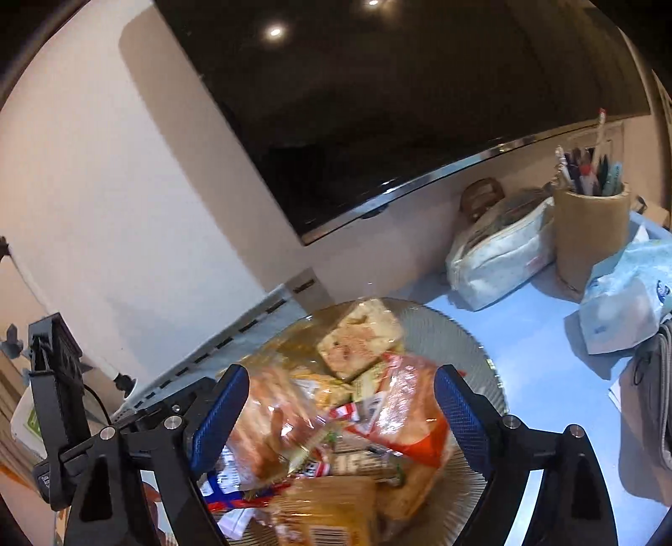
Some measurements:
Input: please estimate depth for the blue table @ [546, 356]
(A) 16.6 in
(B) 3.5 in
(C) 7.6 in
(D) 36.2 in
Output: (C)
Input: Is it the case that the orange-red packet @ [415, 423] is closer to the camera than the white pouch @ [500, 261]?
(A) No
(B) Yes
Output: (B)
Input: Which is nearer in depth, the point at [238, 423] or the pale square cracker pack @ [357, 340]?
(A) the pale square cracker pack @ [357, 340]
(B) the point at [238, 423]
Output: (B)
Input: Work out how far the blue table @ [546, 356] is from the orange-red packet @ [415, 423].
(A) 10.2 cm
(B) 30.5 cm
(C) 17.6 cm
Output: (C)
